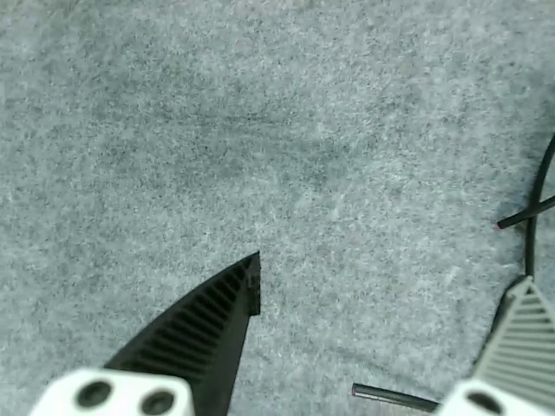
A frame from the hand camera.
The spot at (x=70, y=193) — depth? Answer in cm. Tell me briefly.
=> That's 21.3cm.
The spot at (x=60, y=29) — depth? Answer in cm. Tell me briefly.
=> That's 20.9cm.
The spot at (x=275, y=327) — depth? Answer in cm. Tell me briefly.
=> That's 19.6cm.
